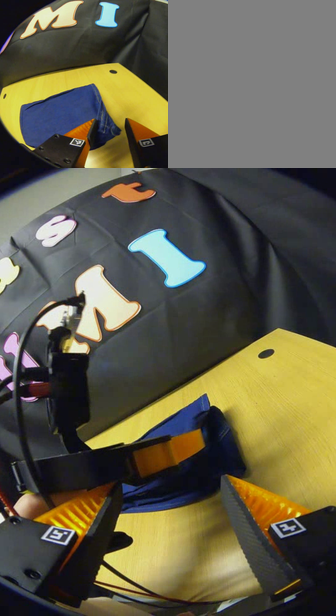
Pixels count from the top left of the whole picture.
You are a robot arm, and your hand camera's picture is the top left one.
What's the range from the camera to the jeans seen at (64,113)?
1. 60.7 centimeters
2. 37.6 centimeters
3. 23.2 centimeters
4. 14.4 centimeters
3
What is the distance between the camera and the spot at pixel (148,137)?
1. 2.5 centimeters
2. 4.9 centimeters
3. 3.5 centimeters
2
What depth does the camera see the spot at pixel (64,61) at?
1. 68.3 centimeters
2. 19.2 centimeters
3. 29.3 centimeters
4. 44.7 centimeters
4
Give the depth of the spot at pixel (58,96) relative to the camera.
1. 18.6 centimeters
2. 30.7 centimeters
2
